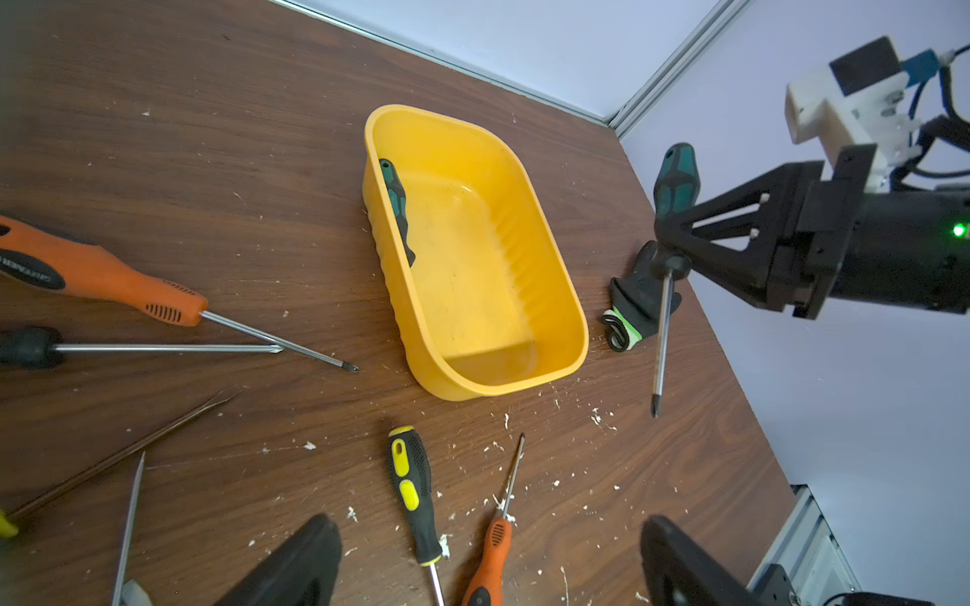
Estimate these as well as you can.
lateral move to align with the big orange screwdriver at (99,273) - 0.208 m left
the black-and-yellow screwdriver at (411,493) lateral side relative to the gripper - left
up-down alignment to the big orange screwdriver at (99,273), tool frame - 0.031 m up
the fat green screwdriver at (675,178) left-right relation to gripper - right
the small orange screwdriver at (490,551) distance (gripper tips) - 0.179 m
Camera frame vertical offset sign from the gripper's centerline for the fat green screwdriver at (675,178) - up
